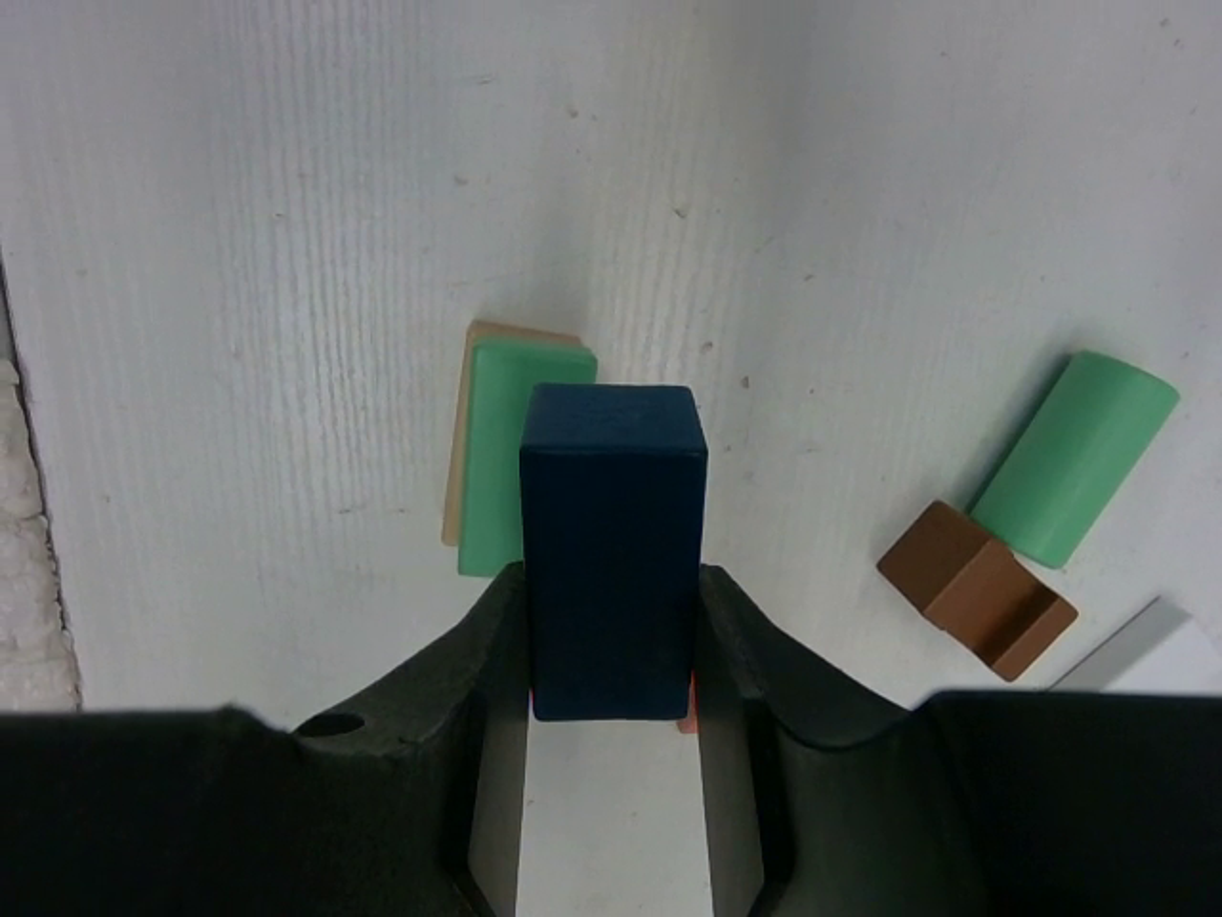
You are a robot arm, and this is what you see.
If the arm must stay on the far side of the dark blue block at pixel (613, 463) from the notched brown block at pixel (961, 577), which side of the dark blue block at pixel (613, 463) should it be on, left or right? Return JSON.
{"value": "left"}
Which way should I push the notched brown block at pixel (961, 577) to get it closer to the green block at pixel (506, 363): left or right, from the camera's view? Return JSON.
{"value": "left"}
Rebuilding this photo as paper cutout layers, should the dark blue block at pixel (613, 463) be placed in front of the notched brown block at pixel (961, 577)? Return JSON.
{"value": "yes"}
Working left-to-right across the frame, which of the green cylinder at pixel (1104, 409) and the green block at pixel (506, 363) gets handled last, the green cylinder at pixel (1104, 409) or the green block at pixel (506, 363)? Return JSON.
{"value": "the green cylinder"}
